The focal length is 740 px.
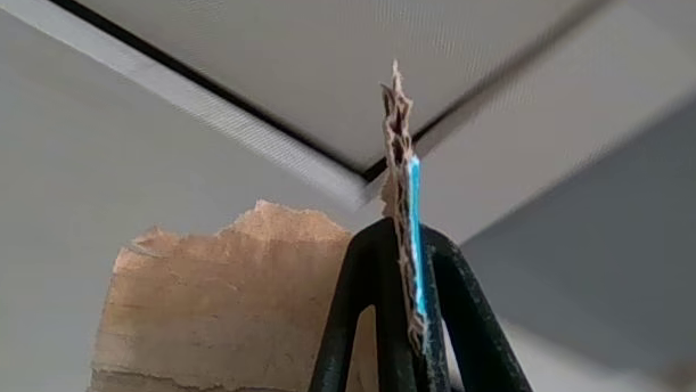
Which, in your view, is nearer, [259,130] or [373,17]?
[373,17]

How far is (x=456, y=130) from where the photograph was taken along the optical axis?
11.92 inches

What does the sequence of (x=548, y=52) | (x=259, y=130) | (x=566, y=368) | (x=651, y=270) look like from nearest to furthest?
(x=548, y=52), (x=259, y=130), (x=651, y=270), (x=566, y=368)

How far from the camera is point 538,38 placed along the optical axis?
26.8 centimetres

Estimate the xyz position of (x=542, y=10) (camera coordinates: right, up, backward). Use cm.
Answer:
(6.6, 6.2, -25.9)

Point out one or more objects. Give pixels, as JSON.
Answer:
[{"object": "cardboard", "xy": [212, 337]}]

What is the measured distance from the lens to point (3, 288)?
1.532 ft

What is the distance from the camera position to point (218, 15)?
0.958ft

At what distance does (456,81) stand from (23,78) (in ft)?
0.60

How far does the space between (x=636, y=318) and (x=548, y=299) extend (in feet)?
0.19

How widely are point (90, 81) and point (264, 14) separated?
0.277 feet

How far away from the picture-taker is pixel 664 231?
0.40m

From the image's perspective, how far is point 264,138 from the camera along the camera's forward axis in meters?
0.34

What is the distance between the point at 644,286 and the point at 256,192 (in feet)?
0.81

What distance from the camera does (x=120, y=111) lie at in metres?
0.32

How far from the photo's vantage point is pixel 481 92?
0.962ft

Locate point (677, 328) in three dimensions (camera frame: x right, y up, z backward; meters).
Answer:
(0.214, -0.087, -0.475)
